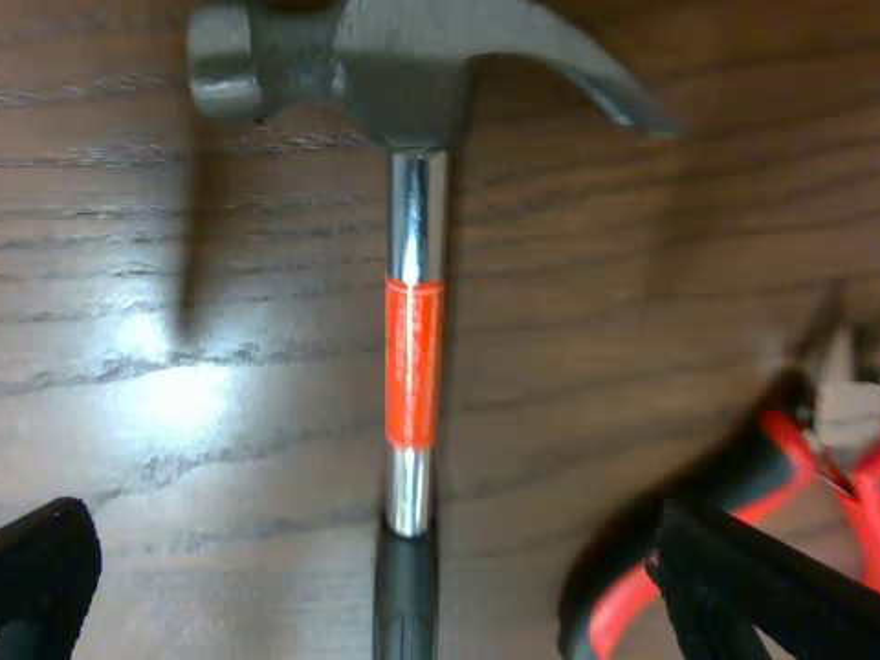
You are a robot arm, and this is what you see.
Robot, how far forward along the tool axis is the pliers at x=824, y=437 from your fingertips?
Around 0.025 m forward.
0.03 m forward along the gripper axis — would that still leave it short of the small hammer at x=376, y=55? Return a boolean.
False
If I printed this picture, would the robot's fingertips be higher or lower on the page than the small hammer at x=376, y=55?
In the picture, the robot's fingertips appear lower than the small hammer at x=376, y=55.
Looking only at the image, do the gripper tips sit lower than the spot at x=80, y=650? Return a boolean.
False.
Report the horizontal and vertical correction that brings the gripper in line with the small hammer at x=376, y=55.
Translate 0.002 m right and 0.071 m up.
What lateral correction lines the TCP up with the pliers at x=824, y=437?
Roughly 0.090 m right for the pliers at x=824, y=437.
